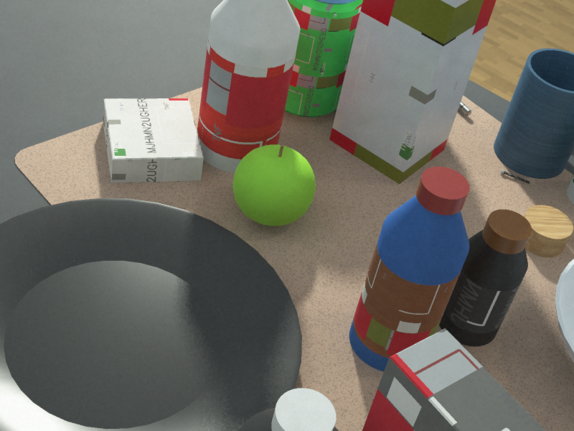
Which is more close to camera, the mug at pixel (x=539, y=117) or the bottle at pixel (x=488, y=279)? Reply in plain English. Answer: The closer one is the bottle.
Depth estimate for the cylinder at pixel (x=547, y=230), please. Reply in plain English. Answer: It's about 75.4 centimeters away.
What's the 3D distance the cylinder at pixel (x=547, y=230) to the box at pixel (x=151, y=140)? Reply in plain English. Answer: ~32.5 centimeters
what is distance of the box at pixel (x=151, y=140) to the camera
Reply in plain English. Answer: The box at pixel (x=151, y=140) sits about 75.1 centimeters away.
